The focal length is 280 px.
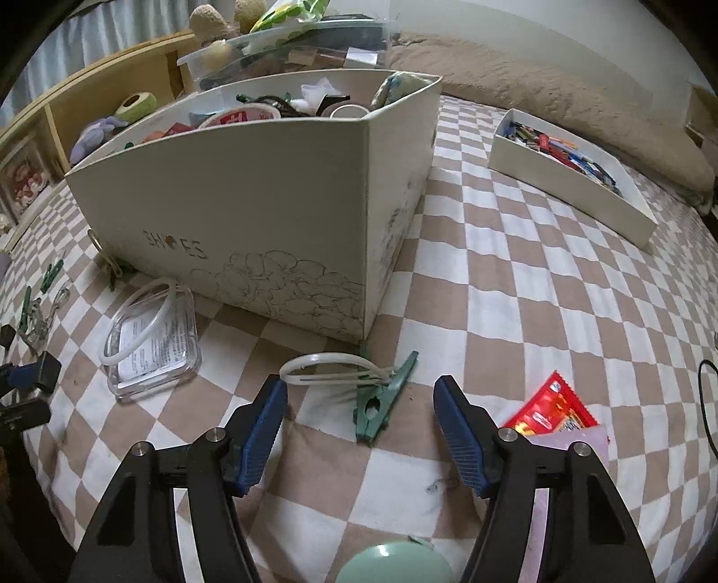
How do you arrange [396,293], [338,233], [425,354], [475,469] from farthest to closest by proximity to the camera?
[396,293], [425,354], [338,233], [475,469]

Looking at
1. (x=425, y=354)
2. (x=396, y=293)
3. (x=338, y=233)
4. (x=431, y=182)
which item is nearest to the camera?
(x=338, y=233)

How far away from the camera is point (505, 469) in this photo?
0.059m

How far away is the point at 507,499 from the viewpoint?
48 mm

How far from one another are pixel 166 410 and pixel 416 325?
155mm

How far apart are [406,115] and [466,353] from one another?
0.406 ft

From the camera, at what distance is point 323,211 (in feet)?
0.284

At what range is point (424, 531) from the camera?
0.295 ft

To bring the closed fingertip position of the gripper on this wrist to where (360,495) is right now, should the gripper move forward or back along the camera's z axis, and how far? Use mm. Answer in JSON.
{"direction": "back", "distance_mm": 27}

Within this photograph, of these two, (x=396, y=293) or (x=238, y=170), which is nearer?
(x=238, y=170)

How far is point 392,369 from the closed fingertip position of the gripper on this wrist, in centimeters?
1.9

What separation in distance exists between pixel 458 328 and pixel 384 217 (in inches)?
3.28

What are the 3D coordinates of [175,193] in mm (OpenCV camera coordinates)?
(-85, -52, 98)

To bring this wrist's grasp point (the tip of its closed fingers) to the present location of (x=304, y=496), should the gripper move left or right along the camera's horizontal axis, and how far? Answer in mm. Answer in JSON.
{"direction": "left", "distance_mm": 27}

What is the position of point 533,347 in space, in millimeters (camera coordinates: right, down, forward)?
(106, 24, 146)

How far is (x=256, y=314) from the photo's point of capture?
0.536ft

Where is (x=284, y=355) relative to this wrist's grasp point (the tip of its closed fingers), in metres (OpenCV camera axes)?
(-0.044, -0.011, 0.018)

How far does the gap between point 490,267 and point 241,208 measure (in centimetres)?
17.0

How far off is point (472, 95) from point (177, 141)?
829mm

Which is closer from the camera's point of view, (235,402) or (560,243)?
(235,402)

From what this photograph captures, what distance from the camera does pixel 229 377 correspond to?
0.450 feet

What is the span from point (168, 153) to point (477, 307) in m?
0.186

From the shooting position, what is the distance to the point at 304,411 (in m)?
0.127

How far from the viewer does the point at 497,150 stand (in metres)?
0.282

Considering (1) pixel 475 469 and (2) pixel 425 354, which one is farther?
(2) pixel 425 354

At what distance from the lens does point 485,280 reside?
17.9 cm

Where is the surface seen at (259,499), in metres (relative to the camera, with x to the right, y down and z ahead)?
(-0.047, 0.087, 0.098)
